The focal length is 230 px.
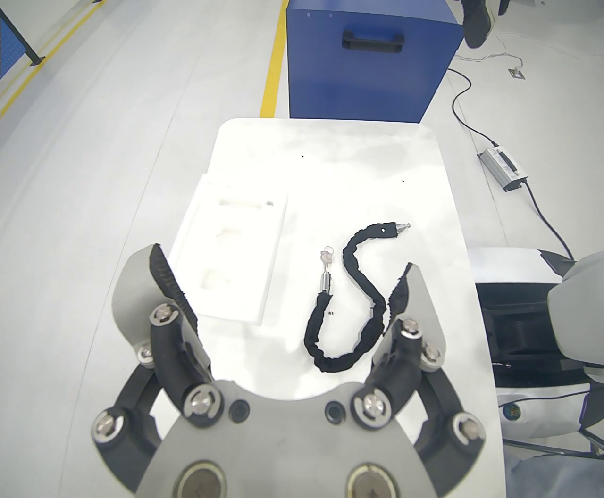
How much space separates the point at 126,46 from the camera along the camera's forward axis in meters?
1.952

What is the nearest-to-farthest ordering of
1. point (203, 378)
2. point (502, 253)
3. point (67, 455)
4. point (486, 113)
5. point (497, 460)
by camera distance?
point (203, 378) < point (497, 460) < point (502, 253) < point (67, 455) < point (486, 113)

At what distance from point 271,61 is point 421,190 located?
6.200ft

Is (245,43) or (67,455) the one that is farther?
(245,43)

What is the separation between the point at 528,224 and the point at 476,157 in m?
0.499

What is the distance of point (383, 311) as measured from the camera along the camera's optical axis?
0.401 meters

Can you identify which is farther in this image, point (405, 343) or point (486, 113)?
point (486, 113)

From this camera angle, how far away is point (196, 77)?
1696 millimetres

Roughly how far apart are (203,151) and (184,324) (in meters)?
1.554

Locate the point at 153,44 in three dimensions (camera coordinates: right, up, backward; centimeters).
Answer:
(-125.5, 193.4, -193.0)

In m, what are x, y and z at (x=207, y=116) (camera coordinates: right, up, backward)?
(-0.558, 0.941, -1.516)

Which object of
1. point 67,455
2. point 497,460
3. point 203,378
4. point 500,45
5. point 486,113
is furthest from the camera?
point 500,45

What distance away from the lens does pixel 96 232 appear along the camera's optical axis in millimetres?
1210

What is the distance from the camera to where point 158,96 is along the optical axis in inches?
63.95

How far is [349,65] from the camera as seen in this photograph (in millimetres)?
553

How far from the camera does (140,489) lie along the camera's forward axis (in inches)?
1.73

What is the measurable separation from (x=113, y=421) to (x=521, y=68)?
3.119 metres

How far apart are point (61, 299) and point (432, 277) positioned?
1.585 metres

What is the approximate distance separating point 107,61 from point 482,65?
329.0 centimetres

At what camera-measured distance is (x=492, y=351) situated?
68.4 cm

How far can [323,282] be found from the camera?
1.455 ft

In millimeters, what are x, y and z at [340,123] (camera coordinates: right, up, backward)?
(145, 363, -620)

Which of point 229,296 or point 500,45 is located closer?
point 229,296
